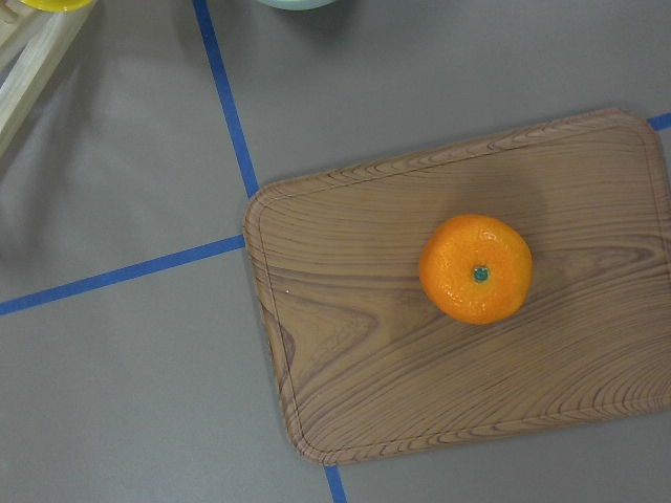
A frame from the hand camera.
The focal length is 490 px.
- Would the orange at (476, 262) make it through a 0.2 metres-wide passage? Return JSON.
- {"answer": true}
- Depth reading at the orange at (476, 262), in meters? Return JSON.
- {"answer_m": 0.302}
